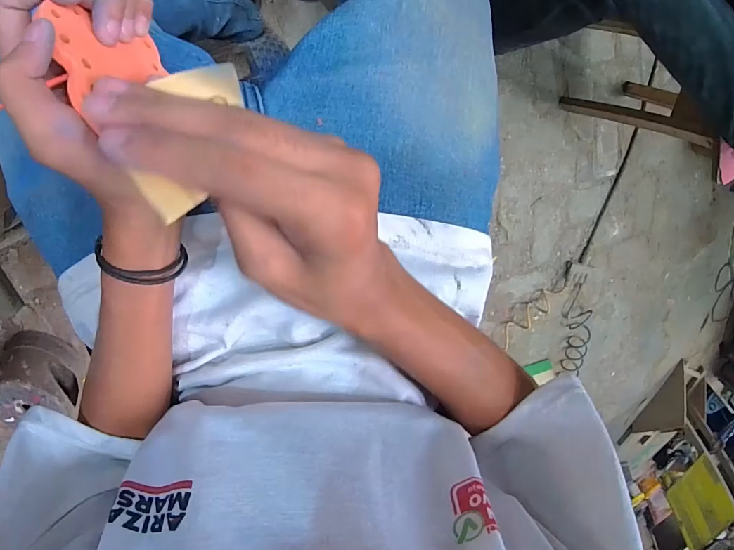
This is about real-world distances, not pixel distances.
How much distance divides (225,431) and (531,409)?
20.8cm

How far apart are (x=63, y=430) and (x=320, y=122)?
0.263 m

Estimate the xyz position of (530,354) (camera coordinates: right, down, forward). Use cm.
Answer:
(54.7, 24.6, 133.2)

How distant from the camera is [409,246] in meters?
0.311

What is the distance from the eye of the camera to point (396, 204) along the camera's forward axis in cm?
30.1

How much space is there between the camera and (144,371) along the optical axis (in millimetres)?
222

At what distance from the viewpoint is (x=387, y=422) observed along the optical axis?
0.258 metres

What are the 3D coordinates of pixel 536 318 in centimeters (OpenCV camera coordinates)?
(53.0, 12.4, 126.1)

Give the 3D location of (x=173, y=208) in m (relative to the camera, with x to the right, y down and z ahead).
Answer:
(-0.059, -0.021, 0.123)

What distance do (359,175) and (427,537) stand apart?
0.177 m

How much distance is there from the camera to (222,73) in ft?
0.457

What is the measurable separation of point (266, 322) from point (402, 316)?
0.312 feet

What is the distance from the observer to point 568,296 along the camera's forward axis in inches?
49.01

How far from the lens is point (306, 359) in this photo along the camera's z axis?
0.278 meters

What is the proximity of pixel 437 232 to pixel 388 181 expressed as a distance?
54mm

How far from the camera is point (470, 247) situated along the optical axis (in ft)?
1.098

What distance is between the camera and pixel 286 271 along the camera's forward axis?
162 millimetres

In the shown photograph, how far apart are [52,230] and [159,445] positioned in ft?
0.517
